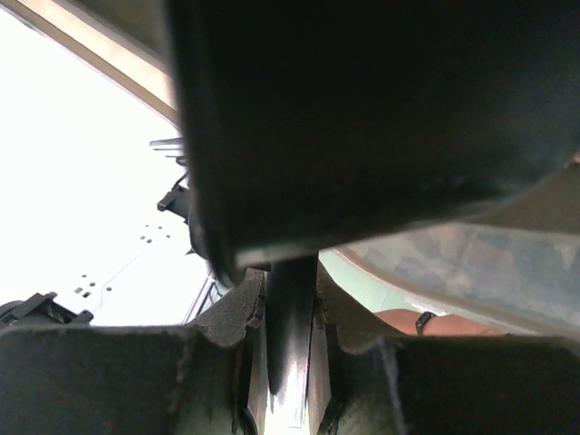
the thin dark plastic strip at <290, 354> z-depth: 100 mm
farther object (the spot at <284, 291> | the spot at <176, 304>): the spot at <176, 304>
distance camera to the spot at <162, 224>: 509 mm
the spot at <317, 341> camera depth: 84 mm
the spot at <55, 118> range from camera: 695 mm
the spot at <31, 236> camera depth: 703 mm
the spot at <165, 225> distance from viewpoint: 510 mm
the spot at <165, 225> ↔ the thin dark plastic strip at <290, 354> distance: 450 mm
